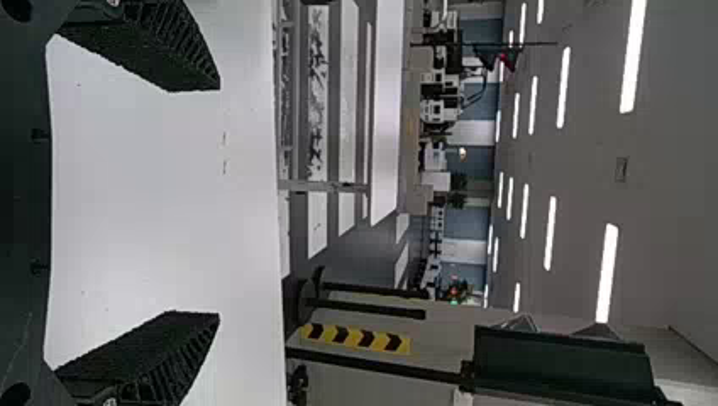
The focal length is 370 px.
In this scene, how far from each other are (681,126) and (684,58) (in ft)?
1.756

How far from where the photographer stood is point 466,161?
12343 millimetres

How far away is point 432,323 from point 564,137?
4.509 meters

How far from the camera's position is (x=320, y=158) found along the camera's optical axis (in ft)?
9.578

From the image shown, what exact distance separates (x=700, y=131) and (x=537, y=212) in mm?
4924

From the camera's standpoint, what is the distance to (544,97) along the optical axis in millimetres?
7294

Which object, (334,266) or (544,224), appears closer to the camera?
(334,266)

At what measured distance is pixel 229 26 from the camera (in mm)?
458

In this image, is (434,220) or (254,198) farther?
(434,220)

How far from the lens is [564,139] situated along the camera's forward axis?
5.803 metres

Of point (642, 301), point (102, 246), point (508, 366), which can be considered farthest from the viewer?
point (642, 301)

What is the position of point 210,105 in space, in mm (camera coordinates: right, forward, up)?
(-176, 433, 114)

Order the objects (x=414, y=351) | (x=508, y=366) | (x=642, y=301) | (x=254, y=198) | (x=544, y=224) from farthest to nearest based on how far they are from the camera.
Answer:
1. (x=544, y=224)
2. (x=642, y=301)
3. (x=414, y=351)
4. (x=508, y=366)
5. (x=254, y=198)

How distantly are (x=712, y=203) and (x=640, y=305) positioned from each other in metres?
1.216

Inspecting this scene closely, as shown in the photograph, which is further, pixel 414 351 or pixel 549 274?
pixel 549 274

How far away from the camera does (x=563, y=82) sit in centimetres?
594.0

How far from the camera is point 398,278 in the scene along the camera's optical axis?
7.665m

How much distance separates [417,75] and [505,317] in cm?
577.6

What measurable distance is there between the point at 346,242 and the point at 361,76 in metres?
1.774

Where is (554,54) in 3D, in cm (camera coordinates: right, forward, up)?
(358.5, 668.4, 269.3)

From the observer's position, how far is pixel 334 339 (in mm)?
2659

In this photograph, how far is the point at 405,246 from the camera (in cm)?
840.1

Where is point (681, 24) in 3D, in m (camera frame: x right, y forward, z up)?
(2.576, 2.915, 1.417)
